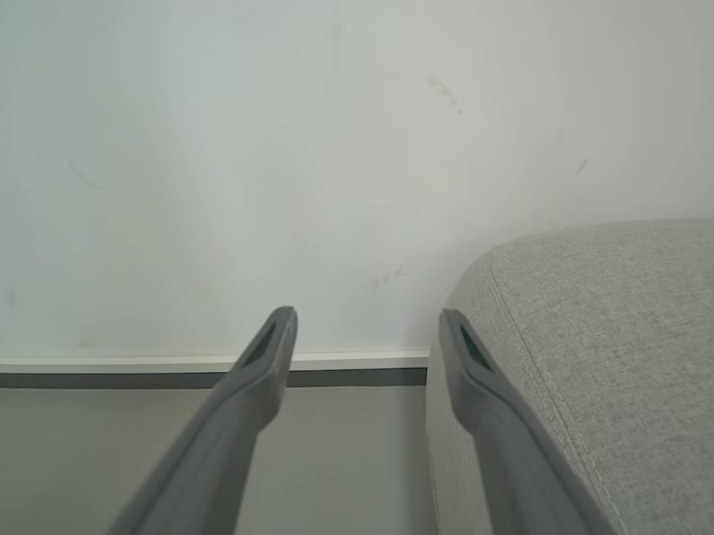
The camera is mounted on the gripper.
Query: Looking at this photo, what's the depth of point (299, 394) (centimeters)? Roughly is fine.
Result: 59
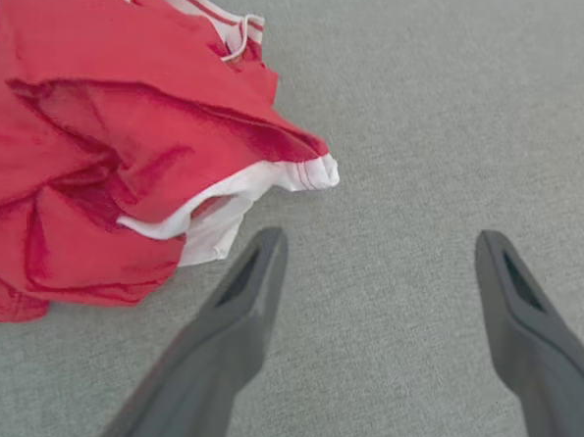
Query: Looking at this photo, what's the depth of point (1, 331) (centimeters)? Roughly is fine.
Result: 26
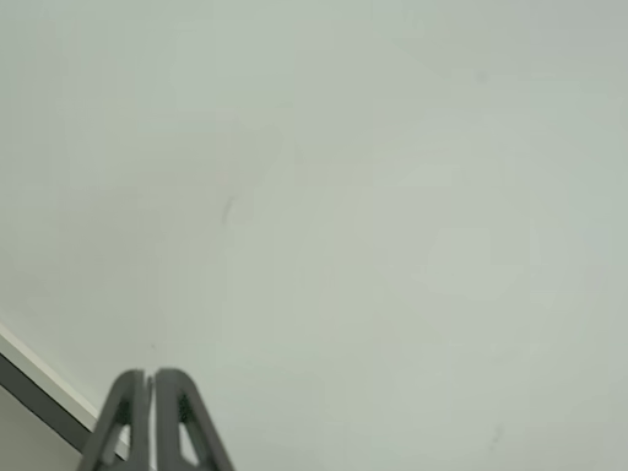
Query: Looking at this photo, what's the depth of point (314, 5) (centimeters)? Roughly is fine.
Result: 56
